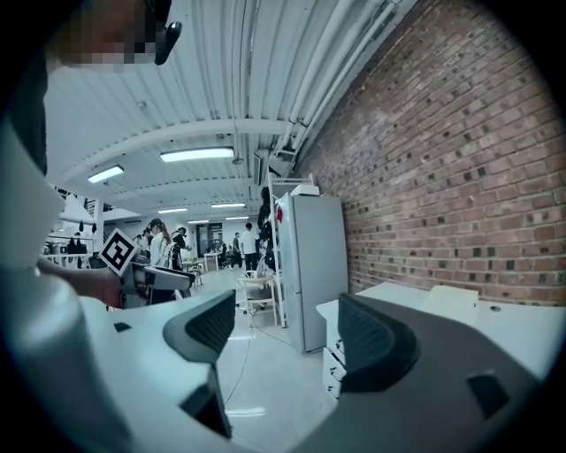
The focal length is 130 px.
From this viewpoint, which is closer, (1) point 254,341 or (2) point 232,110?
(1) point 254,341

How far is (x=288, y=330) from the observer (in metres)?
1.354

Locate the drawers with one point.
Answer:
(332, 361)

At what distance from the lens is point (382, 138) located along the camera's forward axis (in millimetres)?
753

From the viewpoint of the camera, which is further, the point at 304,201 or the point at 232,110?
the point at 232,110

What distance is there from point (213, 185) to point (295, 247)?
3.570m

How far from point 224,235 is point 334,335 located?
414.7 cm

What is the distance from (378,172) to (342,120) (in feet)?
2.542

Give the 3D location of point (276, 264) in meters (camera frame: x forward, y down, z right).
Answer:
(1.567, 0.458, -0.086)

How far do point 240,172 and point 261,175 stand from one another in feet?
2.311

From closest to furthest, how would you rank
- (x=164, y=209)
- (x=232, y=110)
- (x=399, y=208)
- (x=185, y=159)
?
(x=399, y=208) < (x=232, y=110) < (x=185, y=159) < (x=164, y=209)

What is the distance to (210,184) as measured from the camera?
349.5cm

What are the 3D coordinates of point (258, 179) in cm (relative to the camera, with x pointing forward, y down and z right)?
(307.0, -113.4, -59.7)

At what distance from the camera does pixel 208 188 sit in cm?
369.5

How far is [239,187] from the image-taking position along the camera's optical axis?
3922 mm

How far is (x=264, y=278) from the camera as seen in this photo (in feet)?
5.232

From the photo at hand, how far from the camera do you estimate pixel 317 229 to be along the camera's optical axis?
114.6cm

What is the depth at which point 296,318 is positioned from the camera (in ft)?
3.458
